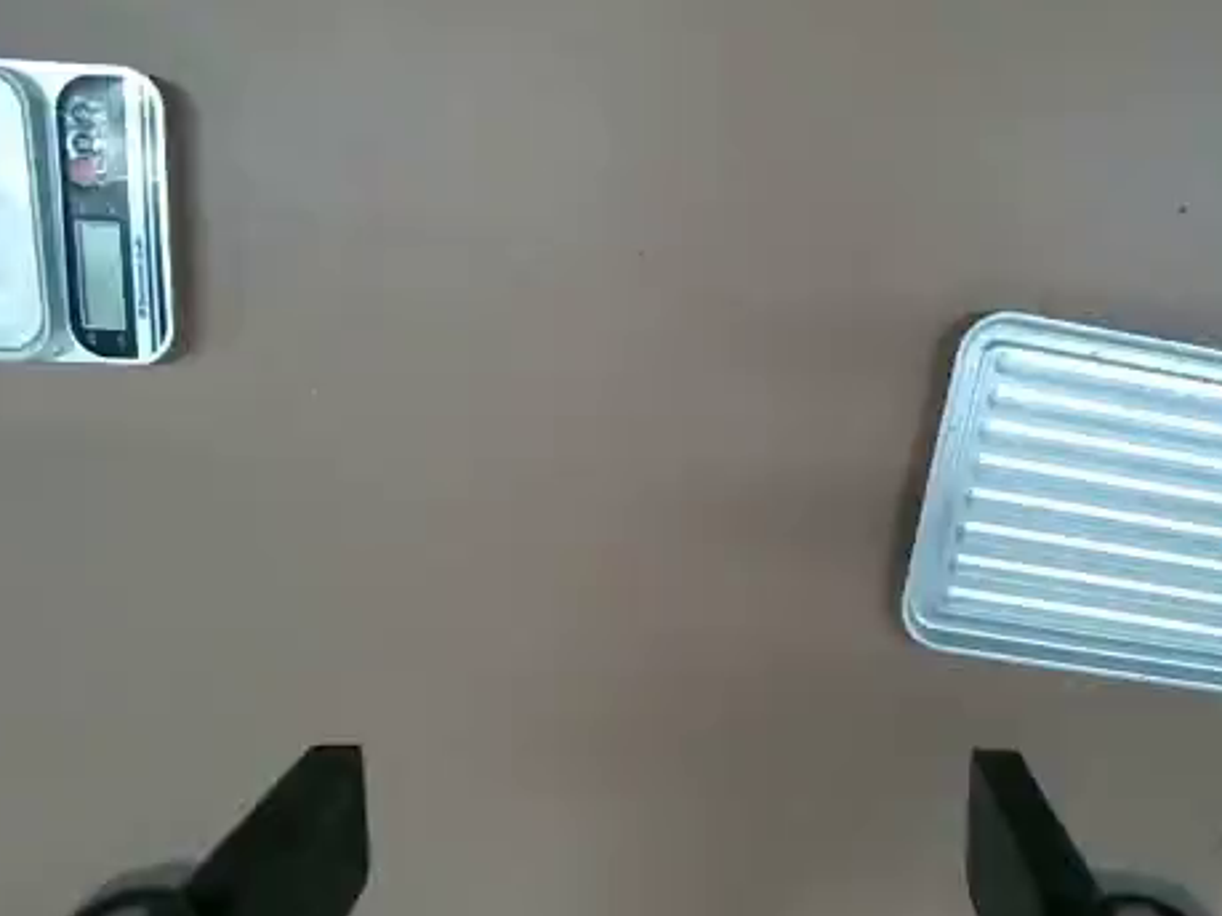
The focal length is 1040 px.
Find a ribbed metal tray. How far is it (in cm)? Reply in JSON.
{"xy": [1140, 515], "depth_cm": 60.2}
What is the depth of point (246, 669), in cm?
58.7
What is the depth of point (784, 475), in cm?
58.6
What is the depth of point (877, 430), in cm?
58.4
